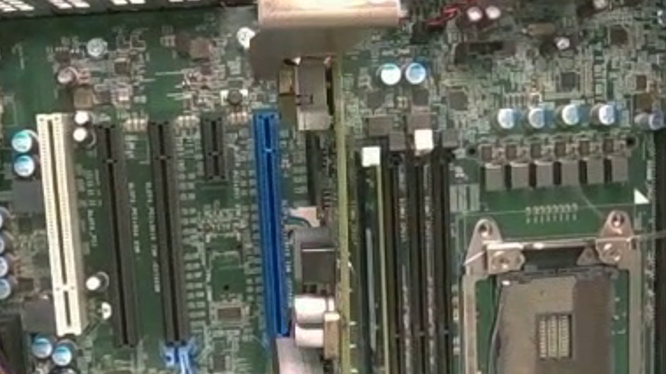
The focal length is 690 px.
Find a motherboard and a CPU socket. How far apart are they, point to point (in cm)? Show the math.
Motherboard: pixel (159, 185), depth ≈ 26.8 cm
CPU socket: pixel (554, 369), depth ≈ 28.9 cm
Offset in the image plane ≈ 18.0 cm
Depth offset = 28.9 − 26.8 = 2.1 cm
Distance = √(offset in the image plane² + depth offset²) = √(18.0² + 2.1²) = 18.1 cm
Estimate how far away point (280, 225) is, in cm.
27.7
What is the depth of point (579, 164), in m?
0.28
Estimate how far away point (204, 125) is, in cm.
26.5
